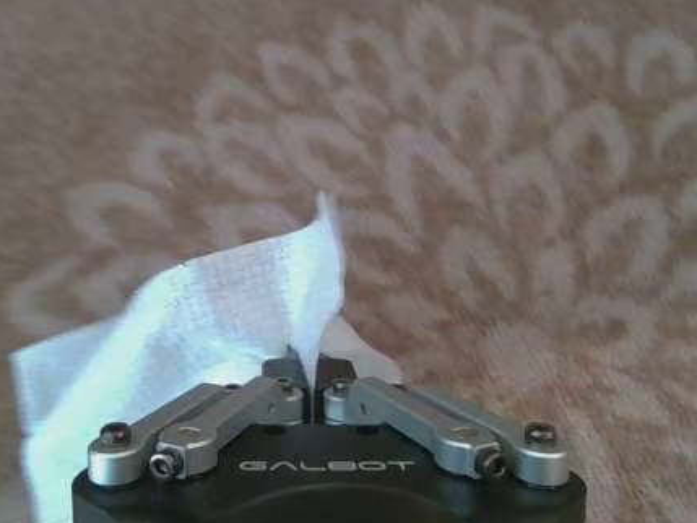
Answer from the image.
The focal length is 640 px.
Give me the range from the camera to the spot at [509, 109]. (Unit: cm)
approx. 34.6 cm
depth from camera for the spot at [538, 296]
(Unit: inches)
approx. 11.7 in
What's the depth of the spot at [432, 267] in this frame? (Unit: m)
approx. 0.300 m
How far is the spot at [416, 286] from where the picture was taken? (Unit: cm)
approx. 29.4 cm
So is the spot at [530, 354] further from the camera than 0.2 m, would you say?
yes
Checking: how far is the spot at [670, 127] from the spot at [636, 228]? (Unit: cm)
approx. 6.9 cm
